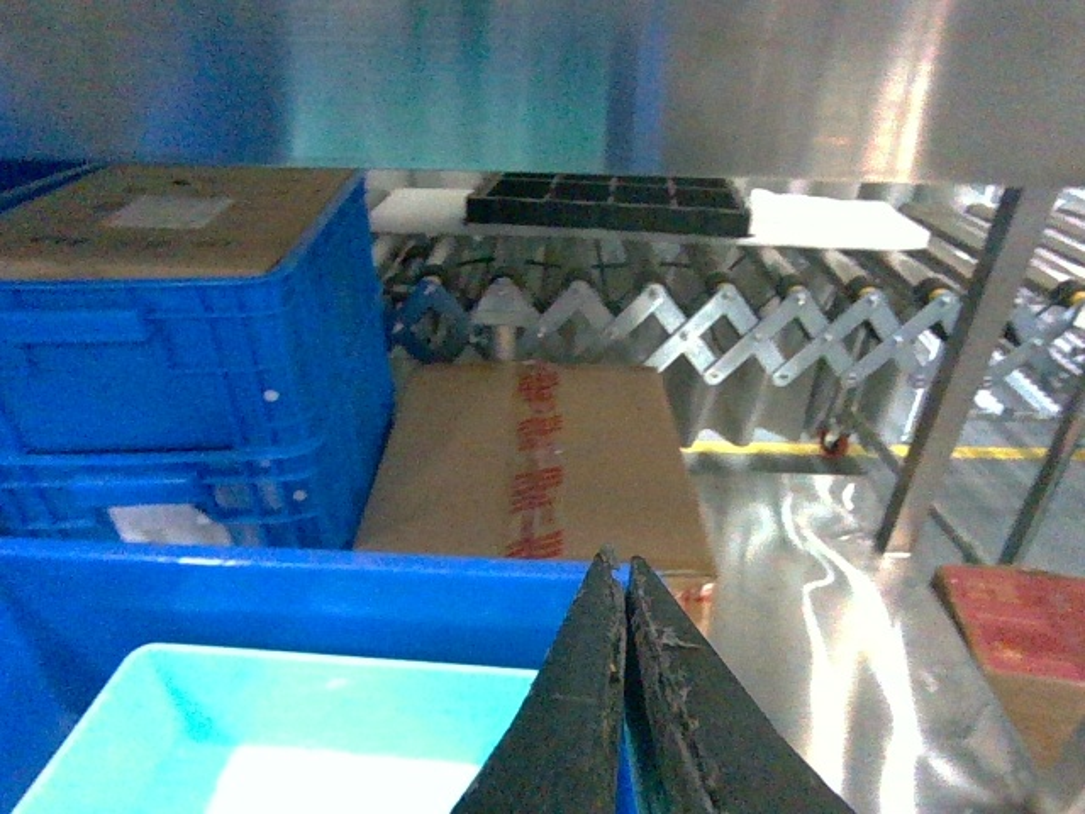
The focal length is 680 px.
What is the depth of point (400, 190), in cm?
133.6
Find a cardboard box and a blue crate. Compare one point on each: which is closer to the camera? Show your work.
Cardboard box: pixel (529, 458), depth: about 84.2 cm
Blue crate: pixel (114, 365), depth: about 55.7 cm
Compare the depths: 55.7 < 84.2
Closer: blue crate
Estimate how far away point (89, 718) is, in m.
0.42
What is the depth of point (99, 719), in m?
0.42
